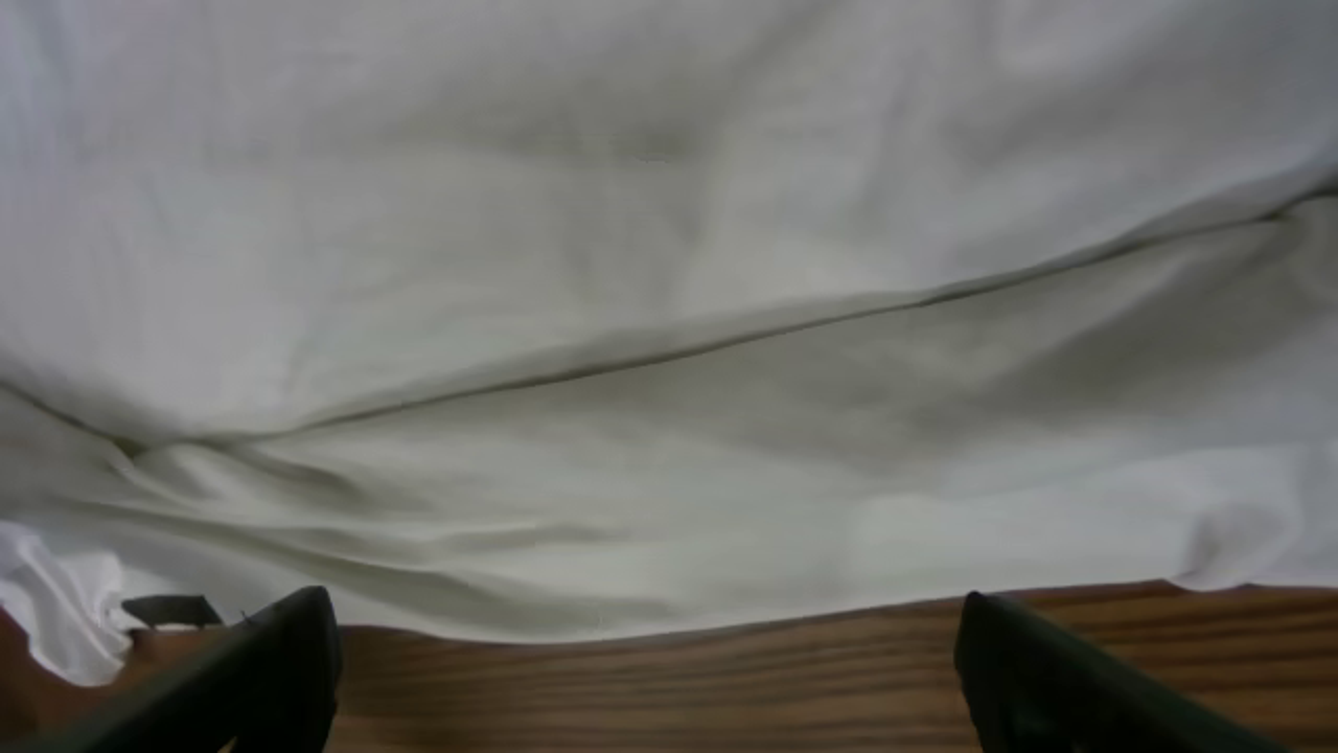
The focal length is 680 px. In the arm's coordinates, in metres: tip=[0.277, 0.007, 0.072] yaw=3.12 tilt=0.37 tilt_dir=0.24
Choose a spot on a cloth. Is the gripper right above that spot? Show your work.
Cloth: at (569, 321)
Going straight down, the gripper lands at: (789, 352)
Offset right in the image ≈ -0.061 m
Offset up in the image ≈ -0.002 m
Image right, in the arm's axes = (cos(yaw), sin(yaw)) = (cos(3.12), sin(3.12)) = (-1.000, 0.022)
Image up, in the arm's axes = (-sin(yaw), cos(yaw)) = (-0.022, -1.000)
Move = offset right × image right + offset up × image up = -0.061 × (-1.000, 0.022) + (-0.002) × (-0.022, -1.000) = (0.061, 0.001) m
New position = tip + move = (0.277, 0.007) + (0.061, 0.001) = (0.338, 0.008) m
Distance to move = √(0.061² + 0.001²) = 0.061 m
Lined up (within 0.02 m)? 0.061 ≥ 0.02, so no
